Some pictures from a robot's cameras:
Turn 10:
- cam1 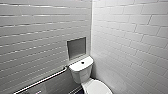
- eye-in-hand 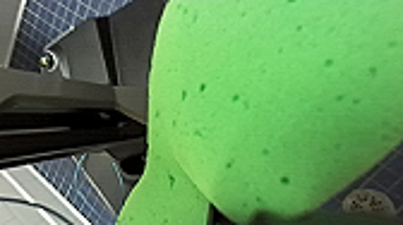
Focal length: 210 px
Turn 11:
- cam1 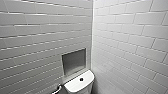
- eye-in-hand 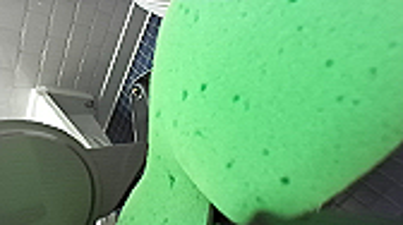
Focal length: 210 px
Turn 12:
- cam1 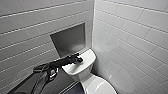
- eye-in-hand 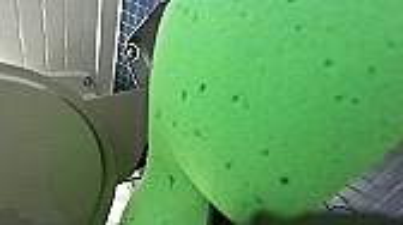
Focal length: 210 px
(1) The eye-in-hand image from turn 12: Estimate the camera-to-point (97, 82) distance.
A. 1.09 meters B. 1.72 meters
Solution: A
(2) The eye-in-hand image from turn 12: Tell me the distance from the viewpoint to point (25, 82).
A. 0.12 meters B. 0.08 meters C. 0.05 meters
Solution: A
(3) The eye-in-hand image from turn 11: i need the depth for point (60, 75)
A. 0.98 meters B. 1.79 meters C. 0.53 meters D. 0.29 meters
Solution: A
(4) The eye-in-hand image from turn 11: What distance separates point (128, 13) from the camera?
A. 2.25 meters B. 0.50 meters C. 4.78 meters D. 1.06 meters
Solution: D
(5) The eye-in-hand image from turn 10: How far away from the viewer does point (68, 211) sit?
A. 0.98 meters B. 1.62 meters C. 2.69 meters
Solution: A
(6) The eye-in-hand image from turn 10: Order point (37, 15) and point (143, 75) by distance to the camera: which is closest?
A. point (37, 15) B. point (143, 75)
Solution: B
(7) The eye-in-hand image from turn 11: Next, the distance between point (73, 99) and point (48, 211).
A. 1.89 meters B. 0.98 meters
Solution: B
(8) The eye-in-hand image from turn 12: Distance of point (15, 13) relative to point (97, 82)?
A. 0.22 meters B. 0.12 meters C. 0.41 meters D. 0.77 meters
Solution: C
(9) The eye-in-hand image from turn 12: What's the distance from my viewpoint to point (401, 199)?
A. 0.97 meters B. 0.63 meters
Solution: B
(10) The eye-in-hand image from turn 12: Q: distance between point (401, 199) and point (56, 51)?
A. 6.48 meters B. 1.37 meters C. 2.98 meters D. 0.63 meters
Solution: B
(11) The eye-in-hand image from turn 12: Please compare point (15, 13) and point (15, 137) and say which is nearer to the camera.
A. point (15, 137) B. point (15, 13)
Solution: A
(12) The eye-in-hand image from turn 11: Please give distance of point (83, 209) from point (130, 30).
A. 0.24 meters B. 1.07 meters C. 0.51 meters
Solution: B
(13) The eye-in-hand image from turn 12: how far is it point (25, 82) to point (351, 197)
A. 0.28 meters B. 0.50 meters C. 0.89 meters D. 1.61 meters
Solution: C
